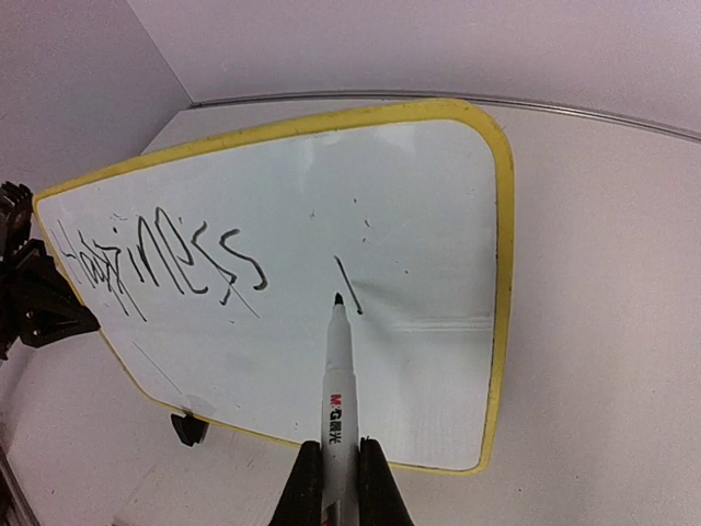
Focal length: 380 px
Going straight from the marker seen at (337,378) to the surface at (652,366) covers 25.8 cm.
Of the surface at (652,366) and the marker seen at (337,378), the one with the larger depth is the surface at (652,366).
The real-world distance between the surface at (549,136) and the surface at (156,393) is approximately 47.5 cm.
